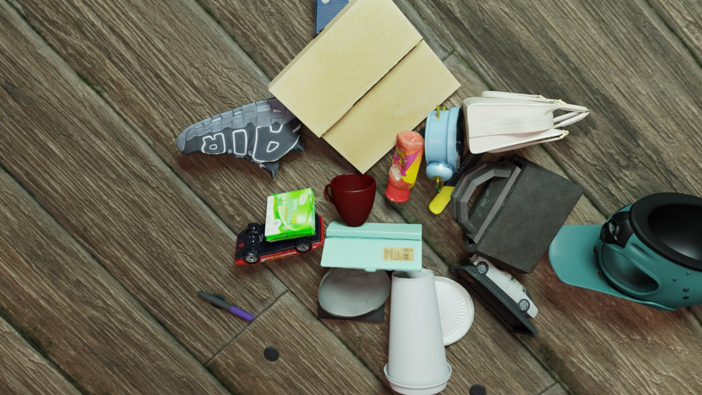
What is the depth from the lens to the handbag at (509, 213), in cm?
92.7
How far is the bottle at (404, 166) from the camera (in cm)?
94.4
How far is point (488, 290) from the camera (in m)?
0.949
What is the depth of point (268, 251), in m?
0.983
